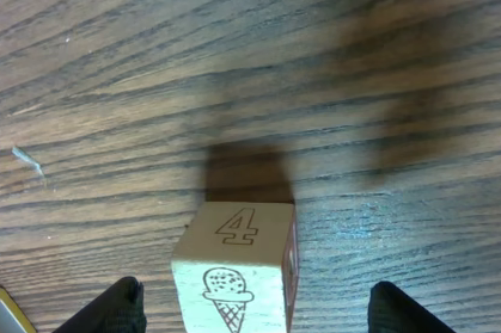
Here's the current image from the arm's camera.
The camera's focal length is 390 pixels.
fingertip distance (the cube @ (234, 267)): 1.1 cm
